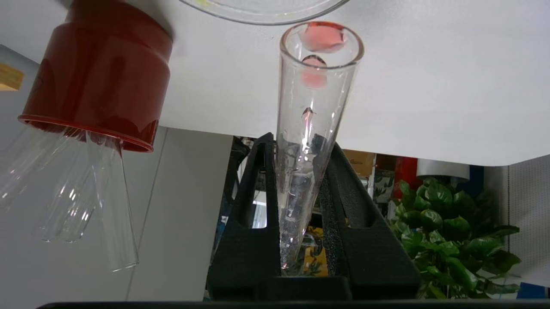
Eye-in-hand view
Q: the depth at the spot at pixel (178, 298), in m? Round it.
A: Approx. 0.70 m.
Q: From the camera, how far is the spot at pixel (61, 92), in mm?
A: Approx. 164 mm.
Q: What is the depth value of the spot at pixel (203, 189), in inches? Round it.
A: Approx. 31 in.
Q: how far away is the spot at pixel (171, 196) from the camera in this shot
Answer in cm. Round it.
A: Approx. 63 cm.
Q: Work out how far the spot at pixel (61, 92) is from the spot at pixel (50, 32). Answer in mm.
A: Approx. 133 mm.
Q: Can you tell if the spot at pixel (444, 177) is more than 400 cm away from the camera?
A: No.
